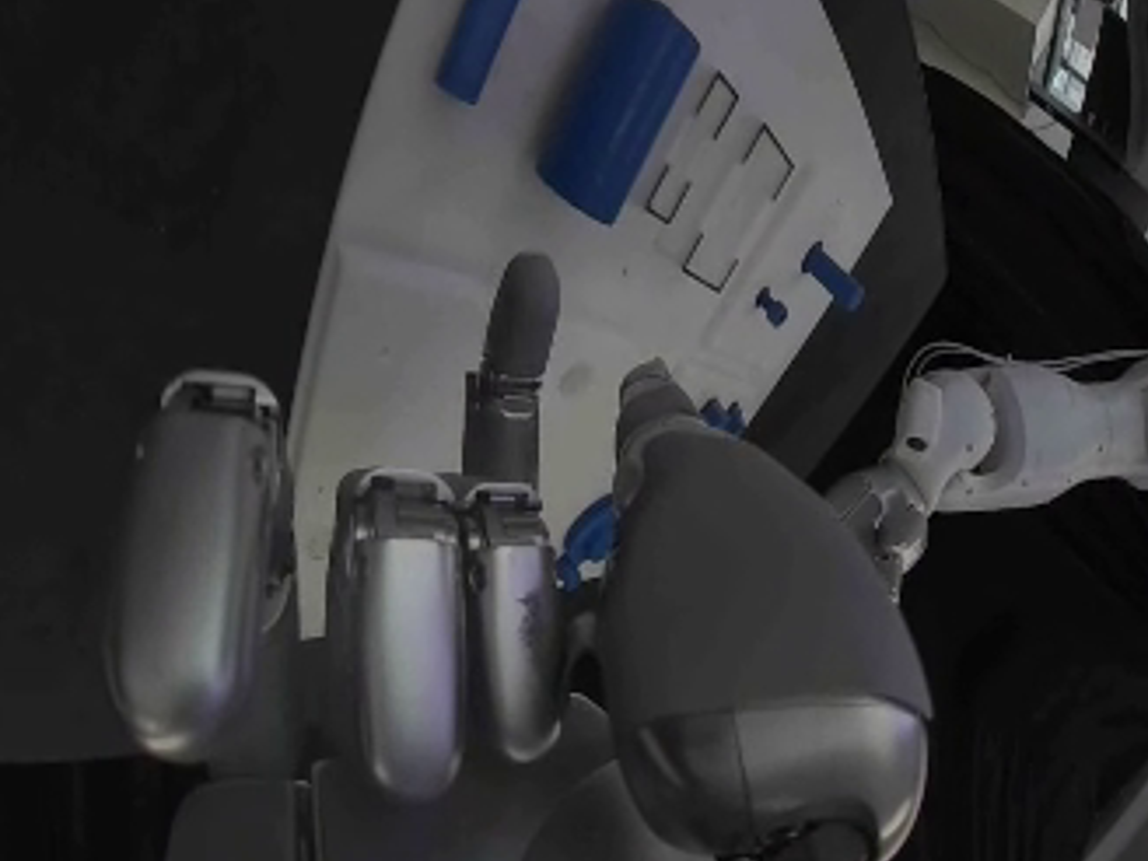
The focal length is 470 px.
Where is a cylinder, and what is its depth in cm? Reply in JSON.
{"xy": [621, 106], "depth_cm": 13.3}
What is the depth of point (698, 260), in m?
0.213
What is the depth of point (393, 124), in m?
0.129
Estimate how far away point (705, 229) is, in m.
0.205
